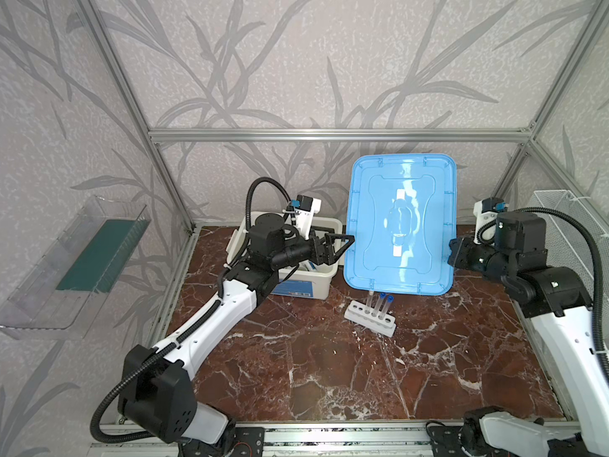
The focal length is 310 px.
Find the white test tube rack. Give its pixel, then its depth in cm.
(383, 323), 92.4 cm
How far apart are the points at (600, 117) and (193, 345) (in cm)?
104.5
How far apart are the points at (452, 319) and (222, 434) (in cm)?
73.1
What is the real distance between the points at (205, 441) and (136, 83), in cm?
93.3
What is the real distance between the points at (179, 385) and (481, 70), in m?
1.03
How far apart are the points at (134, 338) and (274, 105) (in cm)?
82.1
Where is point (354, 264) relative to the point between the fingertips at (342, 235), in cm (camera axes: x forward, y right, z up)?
1.8, 2.9, -7.1
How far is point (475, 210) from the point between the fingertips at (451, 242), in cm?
10.7
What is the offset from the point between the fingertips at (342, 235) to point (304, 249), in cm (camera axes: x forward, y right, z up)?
-6.6, -8.7, -3.4
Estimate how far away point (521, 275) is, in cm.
47.0
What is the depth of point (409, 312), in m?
1.00
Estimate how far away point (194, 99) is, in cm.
90.3
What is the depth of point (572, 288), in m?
0.44
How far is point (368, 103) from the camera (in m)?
0.92
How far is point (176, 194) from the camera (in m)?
1.14
